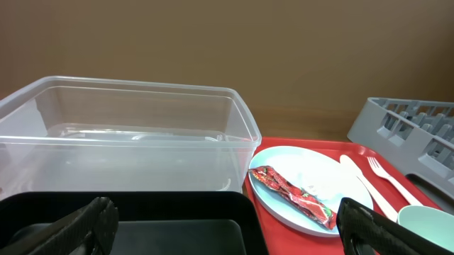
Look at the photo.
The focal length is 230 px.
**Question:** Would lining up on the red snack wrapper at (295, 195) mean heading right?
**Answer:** Yes

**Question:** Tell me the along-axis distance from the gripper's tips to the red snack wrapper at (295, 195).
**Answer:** Something like 0.184 m.

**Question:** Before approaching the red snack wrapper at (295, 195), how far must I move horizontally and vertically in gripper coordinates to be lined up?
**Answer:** It's 0.098 m to the right and 0.160 m down.

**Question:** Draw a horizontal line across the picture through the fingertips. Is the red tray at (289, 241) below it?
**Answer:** Yes.

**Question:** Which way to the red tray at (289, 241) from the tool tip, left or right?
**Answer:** Hmm, right.

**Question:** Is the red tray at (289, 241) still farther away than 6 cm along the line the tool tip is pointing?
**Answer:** Yes

